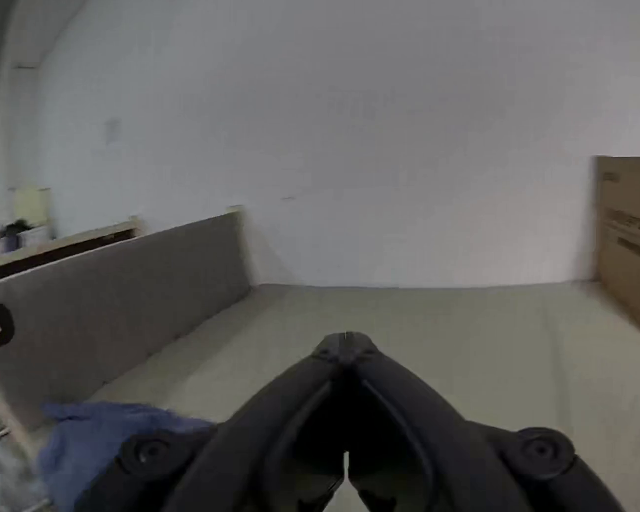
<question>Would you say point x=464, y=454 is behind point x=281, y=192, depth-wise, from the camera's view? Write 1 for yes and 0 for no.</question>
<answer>0</answer>
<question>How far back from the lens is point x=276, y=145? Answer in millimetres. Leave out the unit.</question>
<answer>1156</answer>
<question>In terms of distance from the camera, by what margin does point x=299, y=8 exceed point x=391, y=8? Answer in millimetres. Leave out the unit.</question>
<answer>127</answer>
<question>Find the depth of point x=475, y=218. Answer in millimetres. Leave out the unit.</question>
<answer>932</answer>
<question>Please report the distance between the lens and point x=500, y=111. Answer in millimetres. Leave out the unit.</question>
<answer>771</answer>
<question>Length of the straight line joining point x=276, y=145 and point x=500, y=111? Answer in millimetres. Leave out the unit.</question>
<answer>923</answer>
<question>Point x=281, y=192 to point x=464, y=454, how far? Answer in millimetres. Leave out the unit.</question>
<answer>1232</answer>
